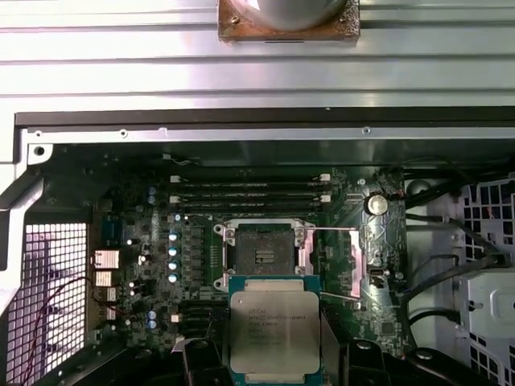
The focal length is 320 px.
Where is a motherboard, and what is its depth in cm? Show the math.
Pixel: (199, 227)
Edge pixels: (119, 256), (406, 261)
Size in the image = sqrt((406 - 119)**2 + (261 - 256)**2) = 287 px
Physical size ~ 28.2 cm
Depth = focal length * physical size / size in the image = 320 * 28.2 / 287 = 31.4 cm
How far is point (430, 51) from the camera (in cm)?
35.6
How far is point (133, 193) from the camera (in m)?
0.33
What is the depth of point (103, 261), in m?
0.30
